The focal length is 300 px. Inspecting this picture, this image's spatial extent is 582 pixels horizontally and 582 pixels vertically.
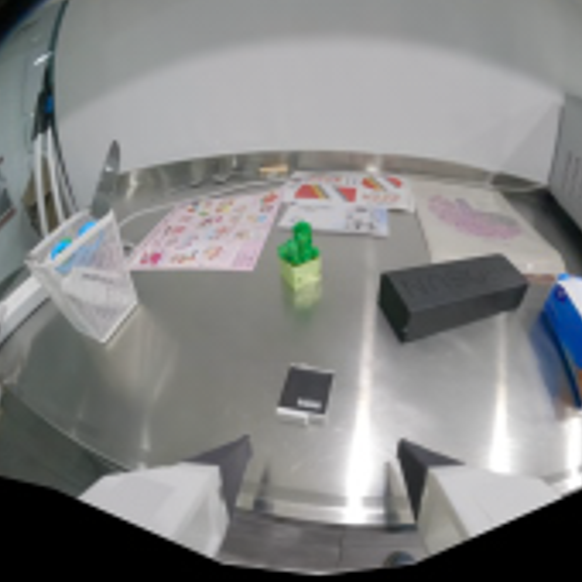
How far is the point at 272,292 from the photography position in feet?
1.014

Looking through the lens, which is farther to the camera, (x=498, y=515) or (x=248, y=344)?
(x=248, y=344)

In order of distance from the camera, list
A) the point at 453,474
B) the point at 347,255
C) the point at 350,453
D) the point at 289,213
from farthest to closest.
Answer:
the point at 289,213 → the point at 347,255 → the point at 350,453 → the point at 453,474

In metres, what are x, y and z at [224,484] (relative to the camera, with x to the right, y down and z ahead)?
(-0.027, 0.073, 0.095)

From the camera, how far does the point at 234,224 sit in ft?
1.412

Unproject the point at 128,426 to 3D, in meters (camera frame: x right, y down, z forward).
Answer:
(-0.136, 0.107, 0.200)

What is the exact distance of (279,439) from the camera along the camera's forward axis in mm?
189

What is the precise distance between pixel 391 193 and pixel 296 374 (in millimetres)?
384

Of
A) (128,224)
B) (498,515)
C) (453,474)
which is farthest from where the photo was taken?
(128,224)

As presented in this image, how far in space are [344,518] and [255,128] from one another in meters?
0.660

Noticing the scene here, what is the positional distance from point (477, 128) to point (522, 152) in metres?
0.124

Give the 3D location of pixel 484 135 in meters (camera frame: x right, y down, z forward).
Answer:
(0.392, -0.337, 0.463)

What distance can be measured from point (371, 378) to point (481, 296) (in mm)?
127

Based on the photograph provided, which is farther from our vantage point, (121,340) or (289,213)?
(289,213)

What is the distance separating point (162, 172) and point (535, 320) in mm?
757

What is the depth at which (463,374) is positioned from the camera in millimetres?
211

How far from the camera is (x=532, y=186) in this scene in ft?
1.585

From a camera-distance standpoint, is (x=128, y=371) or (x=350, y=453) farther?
(x=128, y=371)

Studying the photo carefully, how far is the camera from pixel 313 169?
23.36 inches

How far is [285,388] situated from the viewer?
0.207 m

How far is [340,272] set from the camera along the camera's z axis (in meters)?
0.326

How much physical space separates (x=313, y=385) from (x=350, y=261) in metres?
0.174

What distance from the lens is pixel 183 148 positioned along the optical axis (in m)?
0.624
